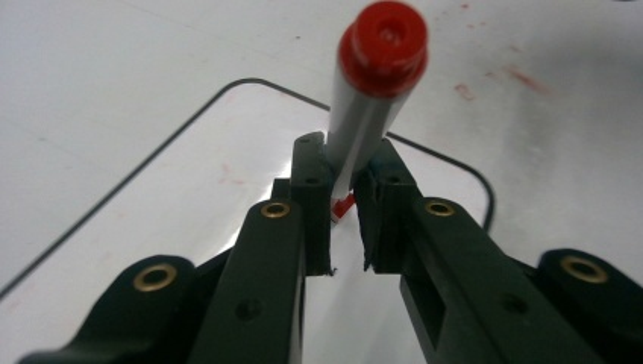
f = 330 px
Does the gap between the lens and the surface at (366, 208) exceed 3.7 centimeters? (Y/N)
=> Y
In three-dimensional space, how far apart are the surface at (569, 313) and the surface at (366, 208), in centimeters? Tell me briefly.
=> ~5.0 centimeters
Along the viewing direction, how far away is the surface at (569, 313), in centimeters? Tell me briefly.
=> Estimated at 5.3 centimeters.
